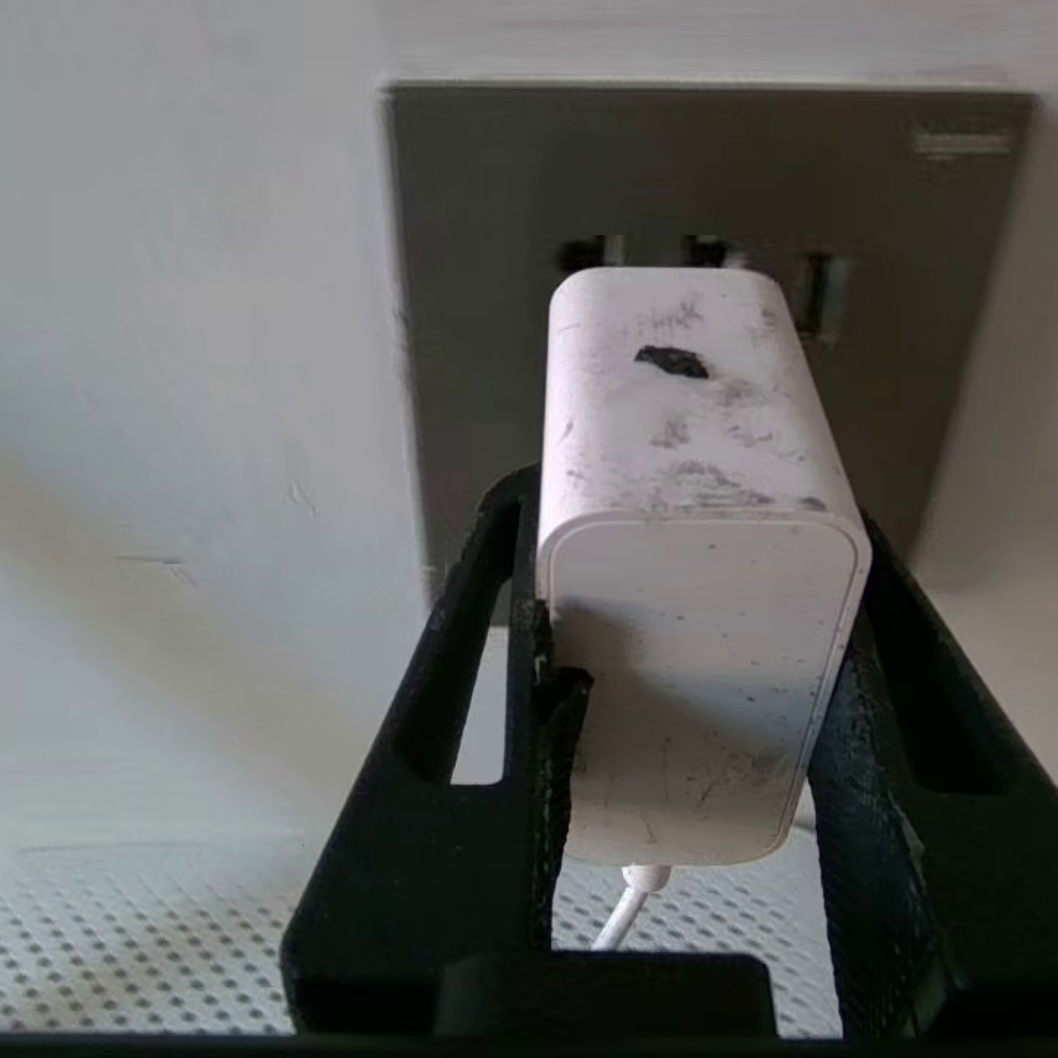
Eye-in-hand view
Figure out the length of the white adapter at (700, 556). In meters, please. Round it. Maybe 0.07 meters.
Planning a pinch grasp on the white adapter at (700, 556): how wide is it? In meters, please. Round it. Looks like 0.03 meters.
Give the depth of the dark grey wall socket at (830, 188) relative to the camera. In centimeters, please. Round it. 13 centimeters or so.
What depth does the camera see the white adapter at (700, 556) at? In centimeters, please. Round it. The camera is 9 centimeters from the white adapter at (700, 556).
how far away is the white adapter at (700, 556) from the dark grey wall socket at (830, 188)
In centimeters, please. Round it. I get 7 centimeters.
